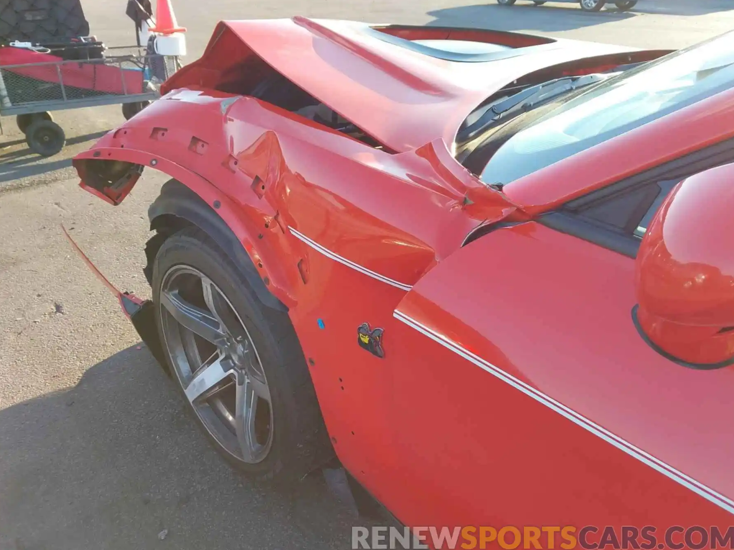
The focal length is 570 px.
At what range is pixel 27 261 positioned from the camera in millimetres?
3716

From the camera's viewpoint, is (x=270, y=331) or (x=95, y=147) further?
(x=95, y=147)

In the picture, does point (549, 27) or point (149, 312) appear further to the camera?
point (549, 27)

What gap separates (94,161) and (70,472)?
1.27m

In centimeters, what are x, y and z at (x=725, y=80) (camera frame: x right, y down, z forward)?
(77, -42, 124)

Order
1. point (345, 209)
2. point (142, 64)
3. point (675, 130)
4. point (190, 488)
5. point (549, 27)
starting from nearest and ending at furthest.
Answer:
point (675, 130) < point (345, 209) < point (190, 488) < point (142, 64) < point (549, 27)

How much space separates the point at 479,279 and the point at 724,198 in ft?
1.46

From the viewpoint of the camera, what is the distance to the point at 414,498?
1.39 meters

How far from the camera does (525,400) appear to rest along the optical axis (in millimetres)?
1041

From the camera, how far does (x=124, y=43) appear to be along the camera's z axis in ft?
38.1

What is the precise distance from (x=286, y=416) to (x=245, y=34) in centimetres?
129

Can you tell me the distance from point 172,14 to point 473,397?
20.8 ft

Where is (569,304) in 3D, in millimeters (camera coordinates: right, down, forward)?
(370, 54, 1046)

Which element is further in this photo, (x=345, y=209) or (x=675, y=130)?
(x=345, y=209)

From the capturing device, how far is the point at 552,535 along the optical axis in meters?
1.08

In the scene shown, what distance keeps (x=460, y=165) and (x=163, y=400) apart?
191cm

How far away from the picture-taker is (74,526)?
6.74 feet

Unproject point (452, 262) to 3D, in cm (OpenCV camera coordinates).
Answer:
(18, -3, 118)

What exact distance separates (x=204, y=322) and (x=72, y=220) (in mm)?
2730

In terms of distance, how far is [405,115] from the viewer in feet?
5.29

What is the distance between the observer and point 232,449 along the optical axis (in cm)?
215

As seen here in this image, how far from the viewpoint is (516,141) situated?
4.94 ft

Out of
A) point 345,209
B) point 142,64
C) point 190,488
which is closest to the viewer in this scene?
point 345,209
